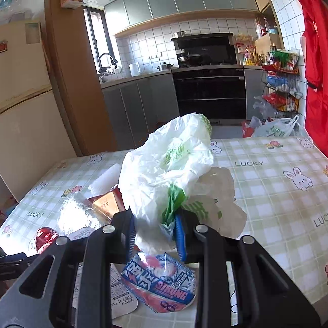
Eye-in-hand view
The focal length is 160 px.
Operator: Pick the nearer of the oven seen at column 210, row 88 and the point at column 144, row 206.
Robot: The point at column 144, row 206 is in front.
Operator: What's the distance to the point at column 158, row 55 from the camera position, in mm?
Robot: I'd estimate 2066 mm.
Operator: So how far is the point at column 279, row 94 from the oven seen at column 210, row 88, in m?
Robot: Around 0.885 m, point to point.
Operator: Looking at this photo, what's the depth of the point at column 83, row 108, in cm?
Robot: About 80.3 cm.
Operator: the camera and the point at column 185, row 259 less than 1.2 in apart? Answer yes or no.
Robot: no
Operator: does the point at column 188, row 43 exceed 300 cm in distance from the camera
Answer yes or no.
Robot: no
